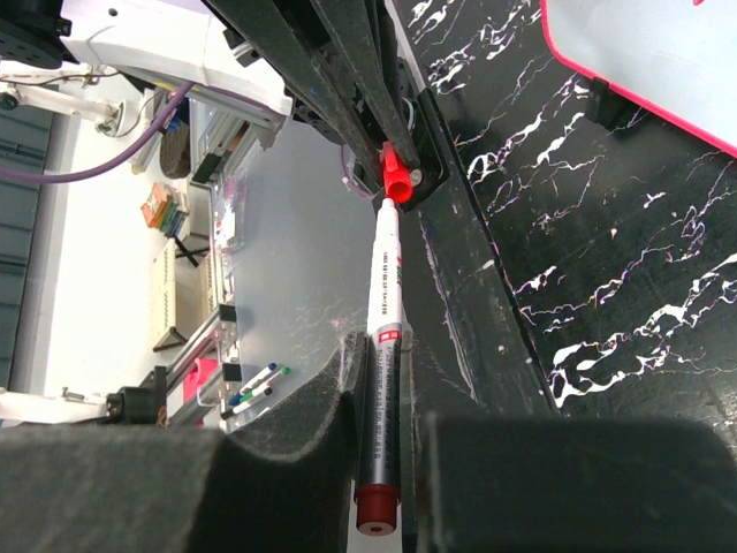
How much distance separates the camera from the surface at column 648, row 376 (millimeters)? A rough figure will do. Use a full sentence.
The depth of the surface at column 648, row 376 is 315 mm.
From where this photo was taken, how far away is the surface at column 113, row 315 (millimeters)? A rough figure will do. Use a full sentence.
Measured from the camera, the surface at column 113, row 315 is 2739 mm away.
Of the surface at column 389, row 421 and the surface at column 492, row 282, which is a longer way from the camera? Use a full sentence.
As for the surface at column 389, row 421 and the surface at column 492, row 282, the farther away is the surface at column 492, row 282.
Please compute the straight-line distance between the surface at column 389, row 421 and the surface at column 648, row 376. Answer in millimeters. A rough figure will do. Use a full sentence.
Between the surface at column 389, row 421 and the surface at column 648, row 376, the distance is 301 mm.
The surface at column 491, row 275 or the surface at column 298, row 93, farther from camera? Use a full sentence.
Out of the surface at column 491, row 275 and the surface at column 298, row 93, the one further from the camera is the surface at column 491, row 275.
